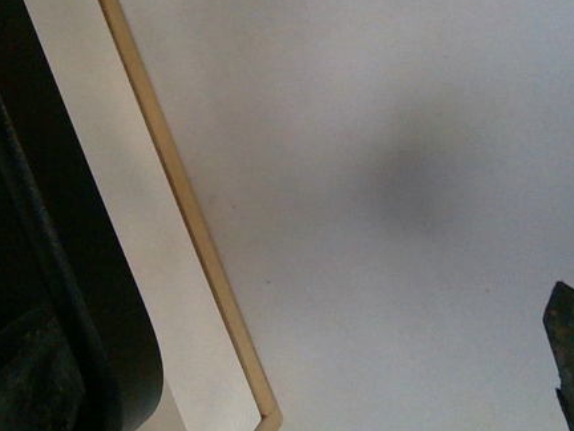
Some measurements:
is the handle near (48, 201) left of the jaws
Yes.

